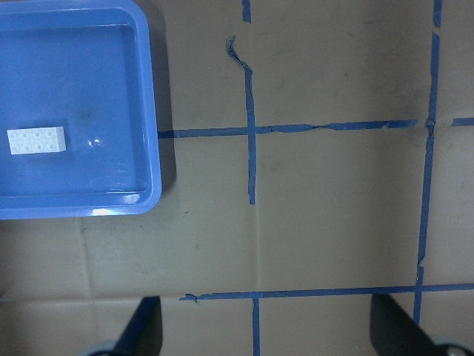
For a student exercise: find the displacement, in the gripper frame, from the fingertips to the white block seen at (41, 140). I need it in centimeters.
26.8 cm to the left, 7.4 cm up, 29.5 cm forward
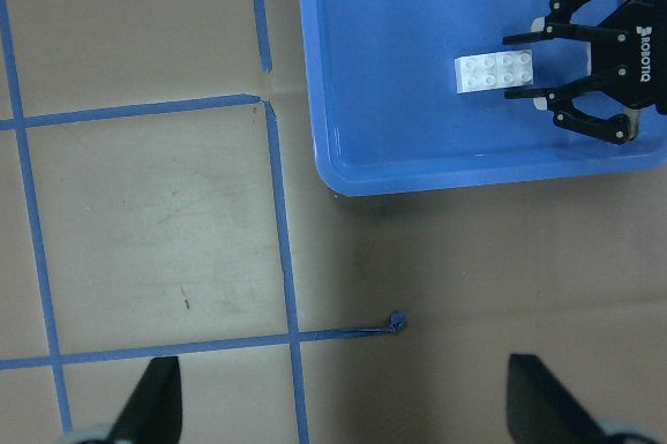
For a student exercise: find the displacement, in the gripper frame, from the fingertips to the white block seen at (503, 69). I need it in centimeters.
16.5 cm to the right, 11.0 cm up, 34.2 cm forward
